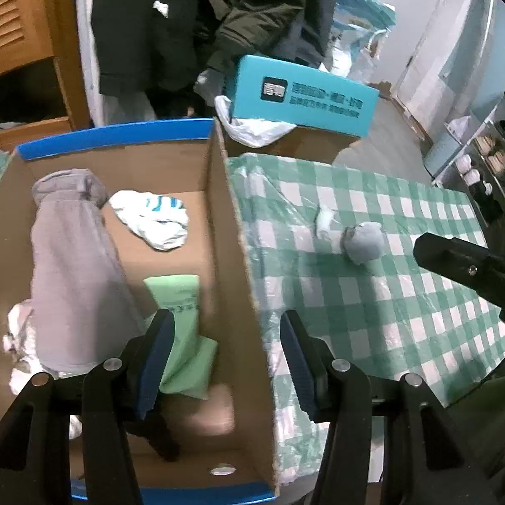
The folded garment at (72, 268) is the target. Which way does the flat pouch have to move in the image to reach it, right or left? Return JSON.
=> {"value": "left"}
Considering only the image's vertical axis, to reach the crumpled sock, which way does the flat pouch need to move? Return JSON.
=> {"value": "up"}
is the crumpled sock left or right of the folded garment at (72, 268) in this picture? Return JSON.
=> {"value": "right"}
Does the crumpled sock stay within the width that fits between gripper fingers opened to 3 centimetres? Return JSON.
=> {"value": false}
